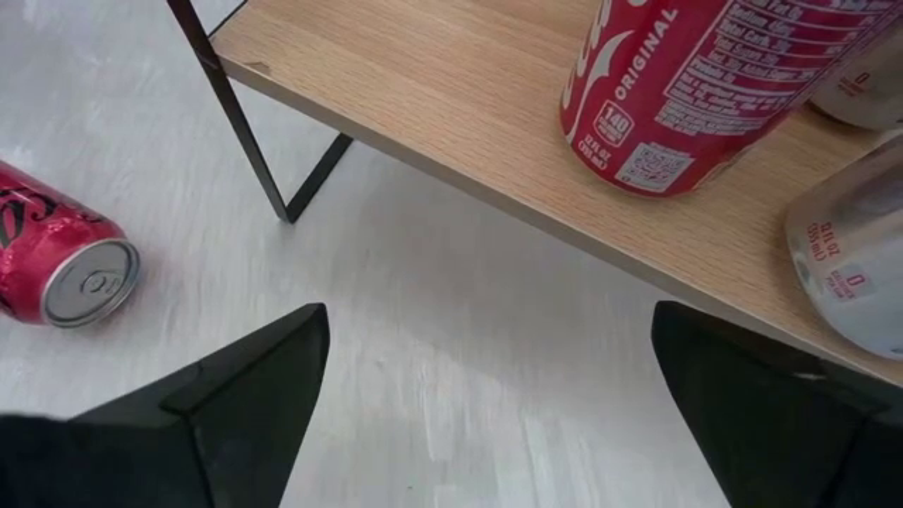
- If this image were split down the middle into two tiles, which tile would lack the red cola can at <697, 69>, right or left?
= left
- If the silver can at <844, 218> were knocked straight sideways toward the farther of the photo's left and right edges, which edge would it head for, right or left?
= left
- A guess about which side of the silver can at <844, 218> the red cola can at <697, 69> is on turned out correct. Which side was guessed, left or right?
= left
